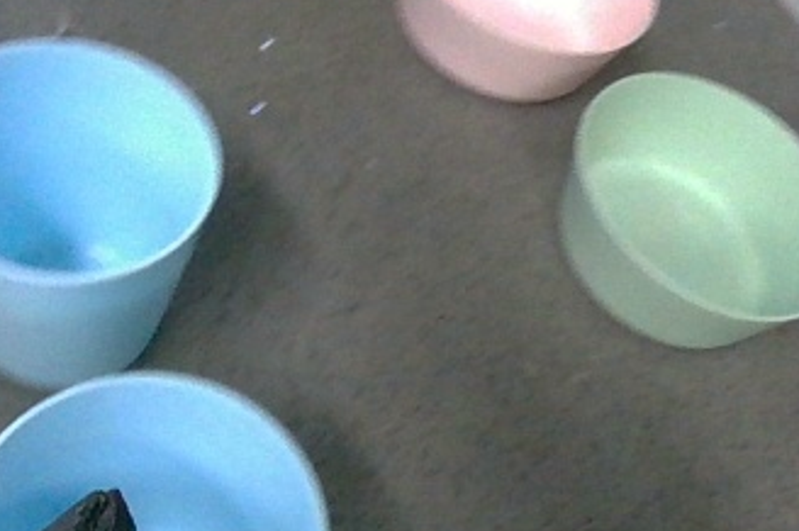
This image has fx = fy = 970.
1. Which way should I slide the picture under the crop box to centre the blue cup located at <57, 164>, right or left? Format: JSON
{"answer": "right"}
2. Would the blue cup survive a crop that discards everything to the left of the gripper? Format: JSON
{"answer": "no"}
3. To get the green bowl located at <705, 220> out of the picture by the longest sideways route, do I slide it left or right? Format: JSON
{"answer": "left"}
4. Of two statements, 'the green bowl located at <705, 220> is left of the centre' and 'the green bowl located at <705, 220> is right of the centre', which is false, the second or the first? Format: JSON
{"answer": "the first"}
